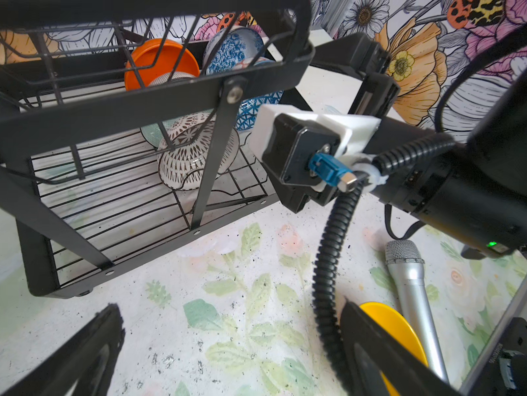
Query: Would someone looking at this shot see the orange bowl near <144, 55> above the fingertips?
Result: Yes.
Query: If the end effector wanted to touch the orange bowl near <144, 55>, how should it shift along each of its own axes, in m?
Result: 0.112 m to the left, 0.105 m up, 0.280 m forward.
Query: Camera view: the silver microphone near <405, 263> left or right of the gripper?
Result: Right.
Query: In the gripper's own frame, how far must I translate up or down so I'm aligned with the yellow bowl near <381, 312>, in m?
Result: 0.166 m down.
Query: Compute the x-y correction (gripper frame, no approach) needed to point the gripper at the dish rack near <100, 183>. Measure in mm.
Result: 181 mm to the left, 44 mm down.
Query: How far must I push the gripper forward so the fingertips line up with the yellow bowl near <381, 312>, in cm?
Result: Roughly 12.2 cm.
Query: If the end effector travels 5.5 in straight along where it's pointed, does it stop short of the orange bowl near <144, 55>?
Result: Yes.
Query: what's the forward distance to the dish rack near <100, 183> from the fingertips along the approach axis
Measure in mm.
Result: Roughly 224 mm.
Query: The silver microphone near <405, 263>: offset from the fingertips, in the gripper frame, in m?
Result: 0.263 m to the right, 0.151 m down, 0.186 m forward.
